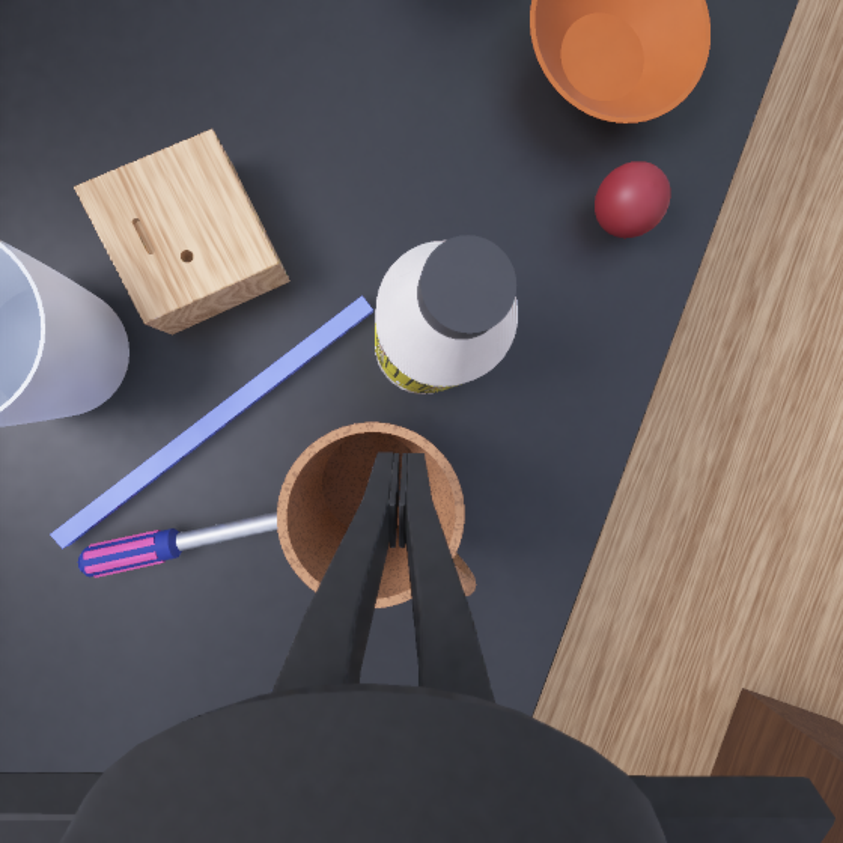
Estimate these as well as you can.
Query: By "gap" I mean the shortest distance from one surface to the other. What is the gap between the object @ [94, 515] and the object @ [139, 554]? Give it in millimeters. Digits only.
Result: 7
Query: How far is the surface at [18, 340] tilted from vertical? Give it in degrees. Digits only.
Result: 90
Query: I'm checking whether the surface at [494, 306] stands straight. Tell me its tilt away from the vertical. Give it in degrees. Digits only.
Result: 90
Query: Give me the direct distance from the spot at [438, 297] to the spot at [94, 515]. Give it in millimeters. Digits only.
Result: 233
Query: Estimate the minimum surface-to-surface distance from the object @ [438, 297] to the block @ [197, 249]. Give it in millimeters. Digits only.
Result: 56
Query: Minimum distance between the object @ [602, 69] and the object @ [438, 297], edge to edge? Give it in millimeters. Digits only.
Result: 121
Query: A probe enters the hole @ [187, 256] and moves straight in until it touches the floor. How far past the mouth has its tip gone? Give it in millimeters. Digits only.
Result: 9
